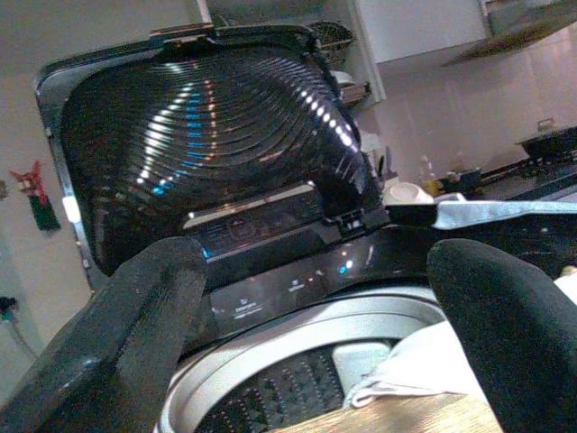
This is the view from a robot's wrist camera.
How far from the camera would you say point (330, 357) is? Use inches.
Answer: Approximately 29.9 in
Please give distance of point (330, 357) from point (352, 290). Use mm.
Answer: Approximately 176 mm
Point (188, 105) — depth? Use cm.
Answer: Approximately 57.1 cm
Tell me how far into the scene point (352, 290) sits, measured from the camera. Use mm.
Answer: Approximately 686 mm
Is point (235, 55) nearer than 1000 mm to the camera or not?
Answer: Yes
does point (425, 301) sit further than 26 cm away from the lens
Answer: Yes
